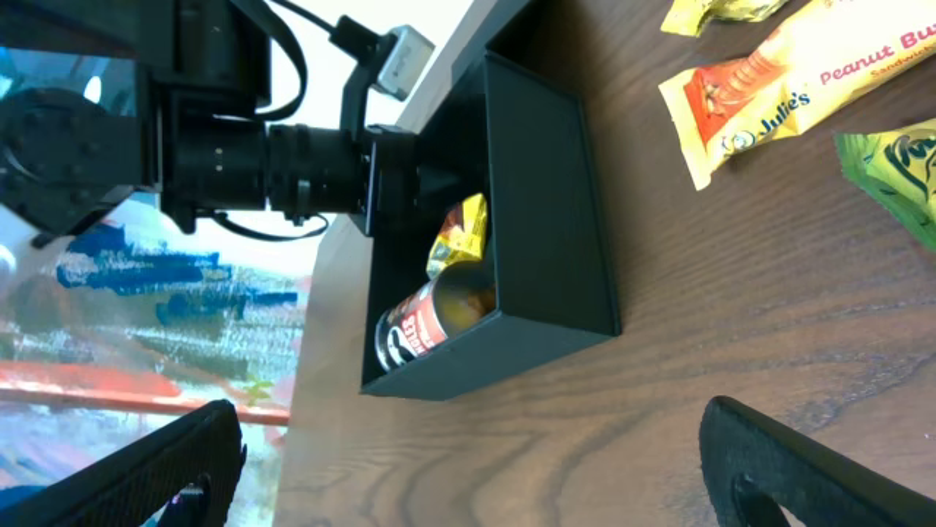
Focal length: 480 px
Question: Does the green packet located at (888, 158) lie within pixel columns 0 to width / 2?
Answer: no

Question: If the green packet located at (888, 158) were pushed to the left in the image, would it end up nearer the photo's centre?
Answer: yes

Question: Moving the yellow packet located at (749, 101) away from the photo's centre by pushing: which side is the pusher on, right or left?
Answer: left

